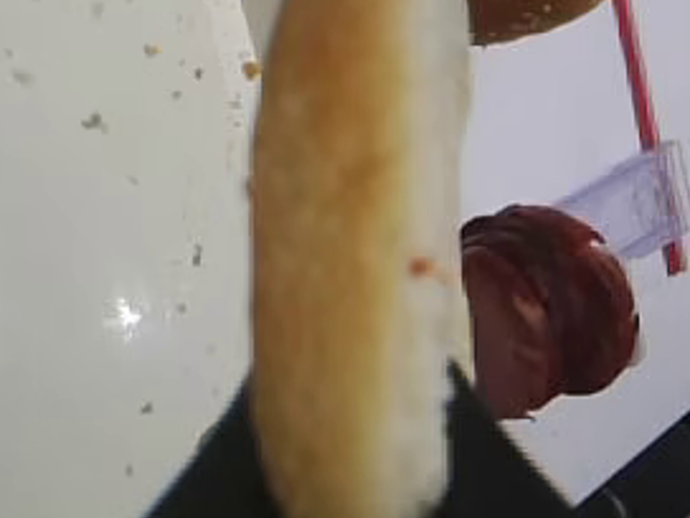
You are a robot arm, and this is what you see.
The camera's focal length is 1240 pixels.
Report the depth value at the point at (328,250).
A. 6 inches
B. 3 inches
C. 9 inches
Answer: B
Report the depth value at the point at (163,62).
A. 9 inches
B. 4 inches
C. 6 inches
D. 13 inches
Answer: D
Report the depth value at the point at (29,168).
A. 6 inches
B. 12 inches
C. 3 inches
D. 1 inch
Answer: B
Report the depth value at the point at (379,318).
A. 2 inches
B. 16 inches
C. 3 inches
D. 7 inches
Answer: C
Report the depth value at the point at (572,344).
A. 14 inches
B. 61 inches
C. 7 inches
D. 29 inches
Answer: A
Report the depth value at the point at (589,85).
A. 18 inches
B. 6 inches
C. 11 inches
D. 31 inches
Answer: A
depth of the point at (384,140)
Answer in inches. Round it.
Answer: 4 inches
